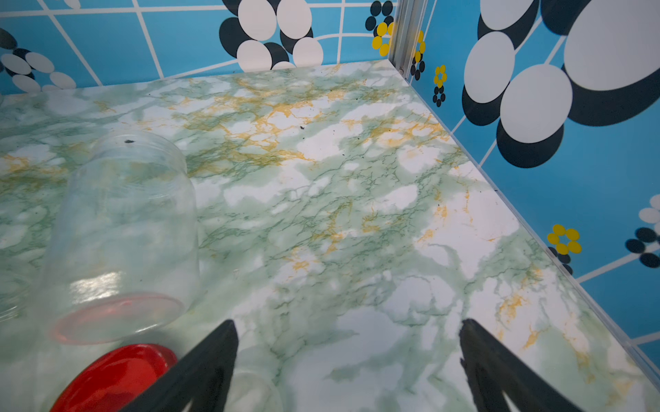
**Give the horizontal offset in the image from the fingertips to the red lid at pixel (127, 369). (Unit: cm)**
13.4 to the left

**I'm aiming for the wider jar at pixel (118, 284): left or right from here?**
left

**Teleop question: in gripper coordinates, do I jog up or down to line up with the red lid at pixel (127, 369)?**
down

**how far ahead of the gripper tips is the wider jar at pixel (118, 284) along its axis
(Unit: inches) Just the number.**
1.3

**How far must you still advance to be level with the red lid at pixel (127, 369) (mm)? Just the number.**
20

